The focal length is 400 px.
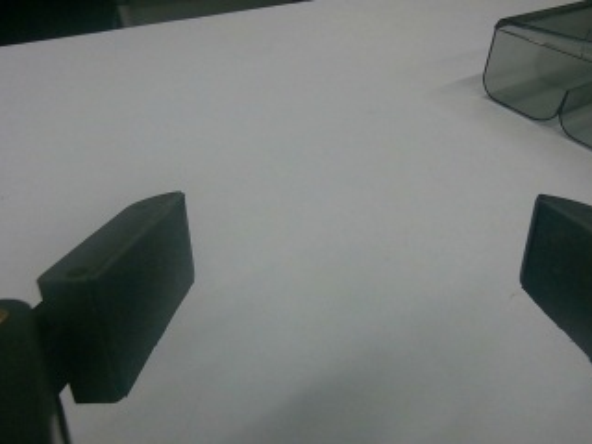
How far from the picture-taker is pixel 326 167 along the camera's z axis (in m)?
0.21

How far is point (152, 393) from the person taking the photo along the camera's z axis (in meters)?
0.12

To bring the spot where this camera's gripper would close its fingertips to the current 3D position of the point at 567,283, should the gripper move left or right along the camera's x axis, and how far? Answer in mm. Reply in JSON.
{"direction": "right", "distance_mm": 36}

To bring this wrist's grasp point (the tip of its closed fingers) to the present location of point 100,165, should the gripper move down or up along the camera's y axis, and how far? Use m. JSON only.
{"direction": "up", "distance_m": 0.036}

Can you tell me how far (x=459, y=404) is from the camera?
11.6cm

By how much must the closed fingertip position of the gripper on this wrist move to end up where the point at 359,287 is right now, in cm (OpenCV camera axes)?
(0.5, 1.9, 4.0)

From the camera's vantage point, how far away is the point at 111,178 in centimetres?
20.8

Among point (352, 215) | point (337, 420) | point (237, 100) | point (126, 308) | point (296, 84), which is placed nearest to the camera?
point (126, 308)

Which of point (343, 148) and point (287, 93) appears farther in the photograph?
point (287, 93)

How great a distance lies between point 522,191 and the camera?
0.640 ft

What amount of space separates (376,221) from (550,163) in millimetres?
115

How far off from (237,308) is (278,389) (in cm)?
3.4

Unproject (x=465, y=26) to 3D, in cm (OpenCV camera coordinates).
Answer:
(17.6, -20.3, 40.1)

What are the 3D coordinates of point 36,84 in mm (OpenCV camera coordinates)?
(-182, -97, 294)

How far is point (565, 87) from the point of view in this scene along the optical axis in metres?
0.22

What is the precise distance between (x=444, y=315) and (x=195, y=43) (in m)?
0.33

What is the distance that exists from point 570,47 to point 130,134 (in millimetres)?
257

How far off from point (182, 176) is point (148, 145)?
1.55 inches

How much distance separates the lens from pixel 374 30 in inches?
15.30

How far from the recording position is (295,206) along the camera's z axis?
0.19 meters

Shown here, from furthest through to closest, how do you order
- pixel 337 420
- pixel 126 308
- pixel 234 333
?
1. pixel 234 333
2. pixel 337 420
3. pixel 126 308

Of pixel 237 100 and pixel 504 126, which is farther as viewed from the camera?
pixel 237 100

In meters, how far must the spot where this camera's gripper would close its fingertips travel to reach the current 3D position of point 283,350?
0.05

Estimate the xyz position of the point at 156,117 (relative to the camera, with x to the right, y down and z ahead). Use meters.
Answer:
(-0.086, -0.065, 0.256)

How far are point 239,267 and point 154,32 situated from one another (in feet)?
1.04

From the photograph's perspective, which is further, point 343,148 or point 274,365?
point 343,148

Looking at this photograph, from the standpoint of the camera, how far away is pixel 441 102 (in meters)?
0.27
